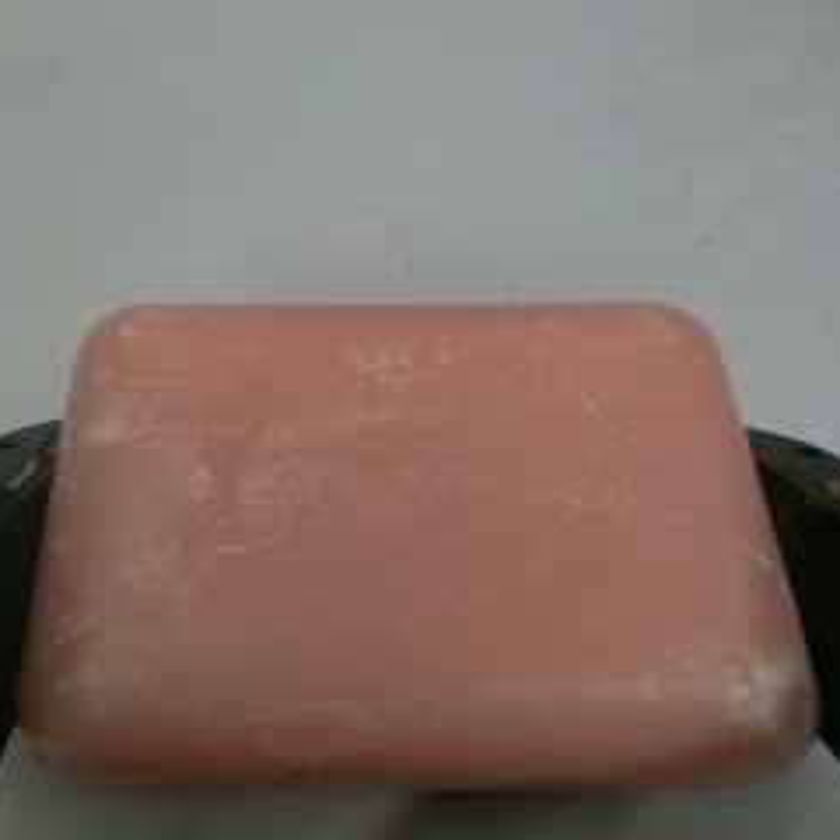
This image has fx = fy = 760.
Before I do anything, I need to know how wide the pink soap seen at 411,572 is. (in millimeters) 45 mm.
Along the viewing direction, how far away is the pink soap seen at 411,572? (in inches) 2.5 in.
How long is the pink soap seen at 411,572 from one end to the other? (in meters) 0.065 m.
